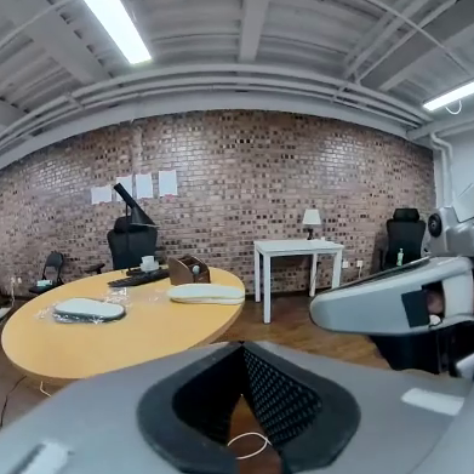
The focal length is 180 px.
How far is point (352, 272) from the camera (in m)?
2.397
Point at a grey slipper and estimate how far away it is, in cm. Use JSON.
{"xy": [91, 309], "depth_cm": 46.9}
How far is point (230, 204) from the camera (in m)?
2.100
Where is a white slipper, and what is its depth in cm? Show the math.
Location: (206, 295)
Edge pixels: (167, 292), (244, 295)
Apparent size = sqrt((244 - 167)**2 + (295 - 292)**2) = 77 px
True size ~ 27.0 cm
Depth = focal length * true size / apparent size = 180 * 27.0 / 77 = 63.1 cm
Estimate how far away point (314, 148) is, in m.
2.061
